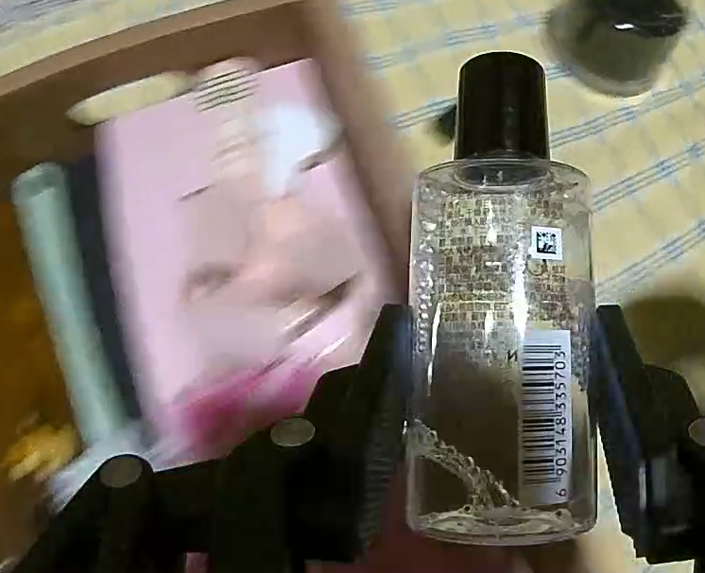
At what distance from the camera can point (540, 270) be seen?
0.345ft

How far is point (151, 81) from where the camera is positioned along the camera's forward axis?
0.888ft

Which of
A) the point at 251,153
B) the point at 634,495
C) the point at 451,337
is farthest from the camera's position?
the point at 251,153

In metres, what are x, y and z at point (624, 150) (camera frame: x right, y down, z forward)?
(0.164, -0.080, 0.319)

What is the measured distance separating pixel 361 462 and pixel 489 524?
0.124 feet

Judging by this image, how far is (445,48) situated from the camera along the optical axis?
34.5 cm

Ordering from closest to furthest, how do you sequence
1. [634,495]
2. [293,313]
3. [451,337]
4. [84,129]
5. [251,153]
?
[634,495], [451,337], [293,313], [251,153], [84,129]

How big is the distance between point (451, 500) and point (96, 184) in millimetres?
265

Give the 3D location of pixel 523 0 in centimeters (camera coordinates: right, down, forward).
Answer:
(11.4, -19.9, 35.9)

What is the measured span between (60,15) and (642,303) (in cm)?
44.3

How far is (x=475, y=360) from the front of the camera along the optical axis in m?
0.10

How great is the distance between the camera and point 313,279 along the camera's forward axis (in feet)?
0.73

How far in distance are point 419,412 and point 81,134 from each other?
0.858 ft

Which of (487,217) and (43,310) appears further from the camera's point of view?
(43,310)

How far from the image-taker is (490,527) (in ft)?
0.34

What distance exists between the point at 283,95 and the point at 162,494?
0.743 ft

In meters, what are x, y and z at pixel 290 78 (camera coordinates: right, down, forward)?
(-0.034, -0.102, 0.280)

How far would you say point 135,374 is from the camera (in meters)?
0.26

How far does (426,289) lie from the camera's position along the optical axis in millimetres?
114

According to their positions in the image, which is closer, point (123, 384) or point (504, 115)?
point (504, 115)

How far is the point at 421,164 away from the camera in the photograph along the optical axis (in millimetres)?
317

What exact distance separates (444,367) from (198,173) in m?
0.20

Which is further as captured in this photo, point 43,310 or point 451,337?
point 43,310
